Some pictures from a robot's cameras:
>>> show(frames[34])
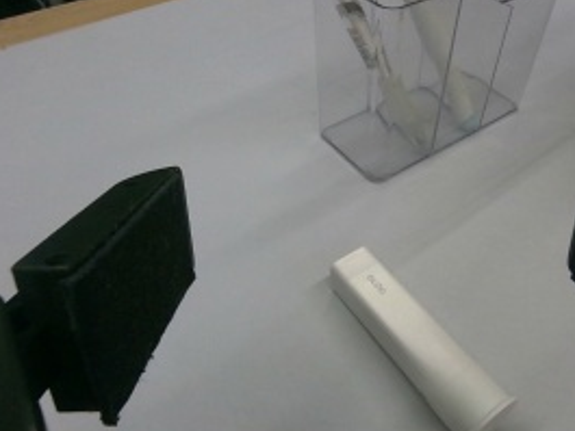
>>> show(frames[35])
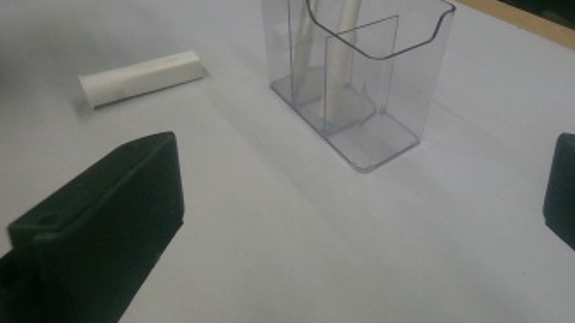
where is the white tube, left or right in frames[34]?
Right
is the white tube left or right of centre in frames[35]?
Left
